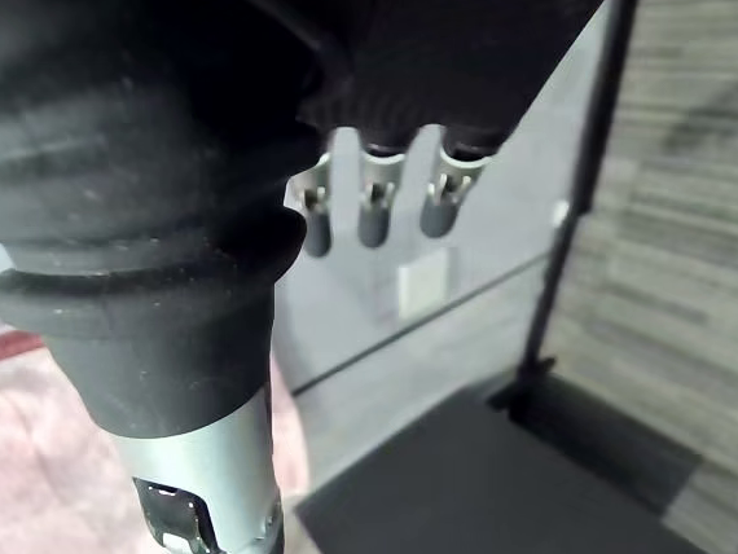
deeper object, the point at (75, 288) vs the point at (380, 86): The point at (380, 86)
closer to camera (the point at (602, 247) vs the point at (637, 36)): The point at (637, 36)
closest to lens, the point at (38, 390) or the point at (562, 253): The point at (38, 390)
